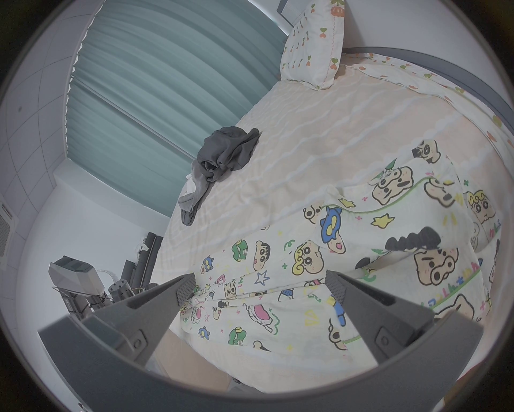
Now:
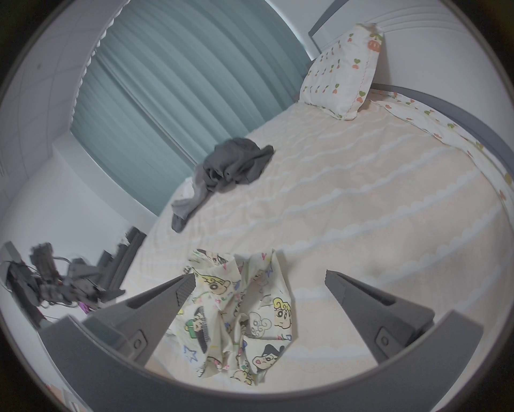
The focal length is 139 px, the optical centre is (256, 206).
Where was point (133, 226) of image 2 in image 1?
[149, 232]
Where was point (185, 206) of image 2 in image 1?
[190, 200]
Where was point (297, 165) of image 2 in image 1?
[280, 142]
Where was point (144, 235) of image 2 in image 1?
[161, 237]
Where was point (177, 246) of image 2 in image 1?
[189, 237]
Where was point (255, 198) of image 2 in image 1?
[247, 179]
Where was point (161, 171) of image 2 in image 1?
[164, 174]
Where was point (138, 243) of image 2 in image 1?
[158, 246]
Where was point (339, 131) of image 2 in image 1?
[316, 102]
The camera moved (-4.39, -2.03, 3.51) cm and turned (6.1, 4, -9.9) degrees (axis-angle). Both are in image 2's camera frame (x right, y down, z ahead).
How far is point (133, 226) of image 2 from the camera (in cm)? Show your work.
In image 1: (149, 232)
Lens distortion: too large to triangulate
Depth by eye ≈ 195.7 cm
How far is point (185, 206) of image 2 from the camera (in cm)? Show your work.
In image 1: (190, 200)
Lens distortion: too large to triangulate
Depth by eye ≈ 60.7 cm
